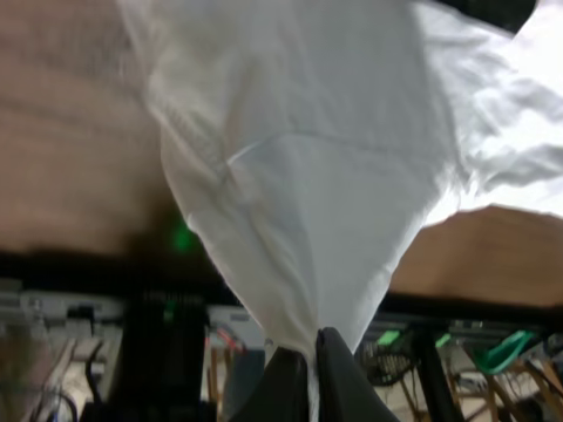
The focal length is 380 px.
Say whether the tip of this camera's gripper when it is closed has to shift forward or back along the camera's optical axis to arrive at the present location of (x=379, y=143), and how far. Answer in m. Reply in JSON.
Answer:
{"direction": "forward", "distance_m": 0.111}

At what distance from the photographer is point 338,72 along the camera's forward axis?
0.632ft

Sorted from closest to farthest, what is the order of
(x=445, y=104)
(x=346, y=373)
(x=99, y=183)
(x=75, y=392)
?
(x=346, y=373), (x=445, y=104), (x=99, y=183), (x=75, y=392)

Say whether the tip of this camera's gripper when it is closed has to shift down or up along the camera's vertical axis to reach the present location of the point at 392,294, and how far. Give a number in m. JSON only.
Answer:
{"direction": "down", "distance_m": 0.048}

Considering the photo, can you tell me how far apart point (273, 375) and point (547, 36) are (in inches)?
8.76

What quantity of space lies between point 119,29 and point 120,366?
0.232 meters

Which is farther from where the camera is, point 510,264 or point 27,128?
point 510,264

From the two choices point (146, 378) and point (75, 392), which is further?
point (75, 392)

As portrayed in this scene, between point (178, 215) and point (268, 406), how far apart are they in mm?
224

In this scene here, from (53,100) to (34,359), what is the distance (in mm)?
193

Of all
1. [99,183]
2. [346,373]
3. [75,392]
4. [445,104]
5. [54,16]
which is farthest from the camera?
[75,392]

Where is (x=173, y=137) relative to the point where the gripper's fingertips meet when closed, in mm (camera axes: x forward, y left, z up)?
(109, 63, 72)

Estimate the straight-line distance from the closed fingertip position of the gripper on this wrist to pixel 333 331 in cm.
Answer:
1.1

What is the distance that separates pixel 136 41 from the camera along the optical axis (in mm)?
184

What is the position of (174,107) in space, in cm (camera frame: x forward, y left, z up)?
(19.8, 5.4, 5.3)

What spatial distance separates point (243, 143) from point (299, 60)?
5.2 centimetres

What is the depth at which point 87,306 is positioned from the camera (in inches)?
11.50

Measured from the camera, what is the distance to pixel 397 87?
196 mm

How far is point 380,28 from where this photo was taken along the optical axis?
184 mm

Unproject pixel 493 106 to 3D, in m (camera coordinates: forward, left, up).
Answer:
(0.214, -0.125, 0.062)

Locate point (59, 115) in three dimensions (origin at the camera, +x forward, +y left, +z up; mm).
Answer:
(210, 117, 51)

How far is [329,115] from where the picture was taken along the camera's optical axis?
0.659ft

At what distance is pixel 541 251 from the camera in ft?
1.077

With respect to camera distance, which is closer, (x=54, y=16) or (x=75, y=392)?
(x=54, y=16)

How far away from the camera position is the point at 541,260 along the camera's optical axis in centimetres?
33.9

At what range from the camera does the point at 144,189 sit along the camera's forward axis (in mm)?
251

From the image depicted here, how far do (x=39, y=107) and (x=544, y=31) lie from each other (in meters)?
0.266
